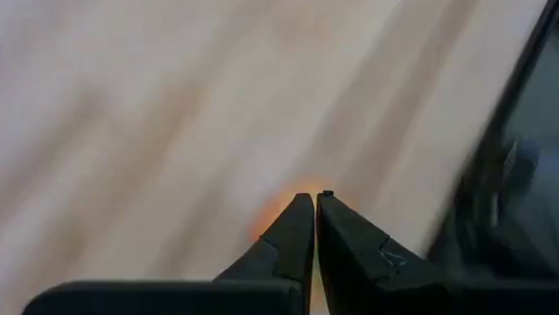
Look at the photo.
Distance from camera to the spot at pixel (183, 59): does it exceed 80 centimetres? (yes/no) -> No.
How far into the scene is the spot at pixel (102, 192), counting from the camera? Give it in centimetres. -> 27.8 centimetres from the camera.
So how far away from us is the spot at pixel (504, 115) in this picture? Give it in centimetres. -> I'd say 36.2 centimetres.
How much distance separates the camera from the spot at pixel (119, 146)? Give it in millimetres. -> Looks like 286 millimetres.
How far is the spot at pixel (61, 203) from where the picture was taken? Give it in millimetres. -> 271 millimetres from the camera.
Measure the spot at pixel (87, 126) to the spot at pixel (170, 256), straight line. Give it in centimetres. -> They're about 12.5 centimetres apart.
